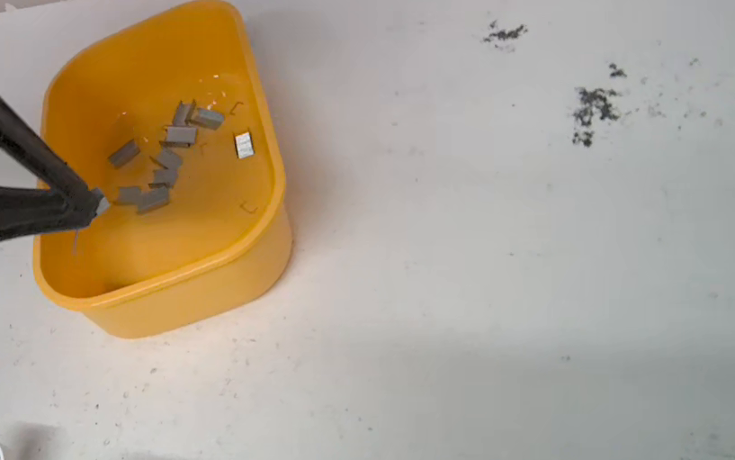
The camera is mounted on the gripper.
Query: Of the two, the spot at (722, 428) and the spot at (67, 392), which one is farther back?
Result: spot at (67, 392)
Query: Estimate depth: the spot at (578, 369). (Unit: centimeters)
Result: 32.8
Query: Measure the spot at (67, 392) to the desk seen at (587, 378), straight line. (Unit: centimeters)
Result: 29.9
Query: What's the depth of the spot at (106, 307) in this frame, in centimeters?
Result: 31.6
